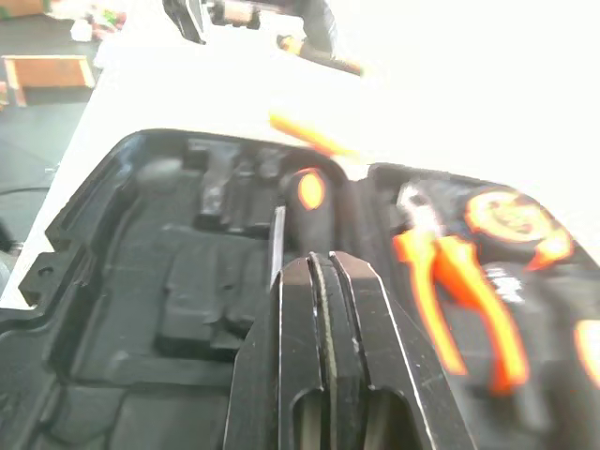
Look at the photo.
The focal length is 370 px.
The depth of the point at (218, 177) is 0.219 m.
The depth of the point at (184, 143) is 0.229 m.
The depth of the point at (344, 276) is 0.076 m.
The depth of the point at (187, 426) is 0.124 m.
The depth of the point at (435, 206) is 0.236 m.
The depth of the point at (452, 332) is 0.167 m.
